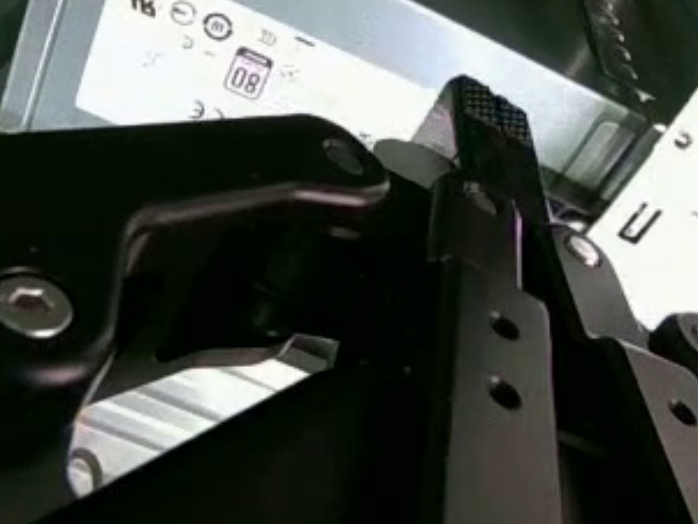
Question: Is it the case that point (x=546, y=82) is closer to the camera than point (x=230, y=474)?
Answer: no

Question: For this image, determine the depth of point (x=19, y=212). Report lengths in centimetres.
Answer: 8.3

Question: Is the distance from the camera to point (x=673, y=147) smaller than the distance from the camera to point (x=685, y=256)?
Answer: yes

